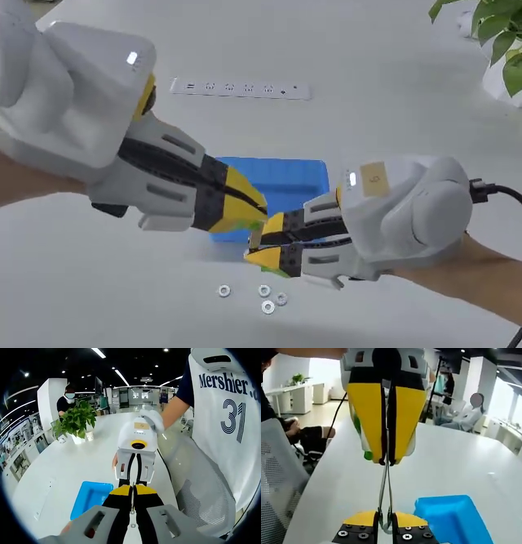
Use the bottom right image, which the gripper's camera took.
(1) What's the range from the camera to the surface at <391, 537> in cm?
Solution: 18.5
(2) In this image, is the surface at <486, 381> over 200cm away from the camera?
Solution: yes
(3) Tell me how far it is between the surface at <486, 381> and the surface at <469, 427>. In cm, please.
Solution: 261.3
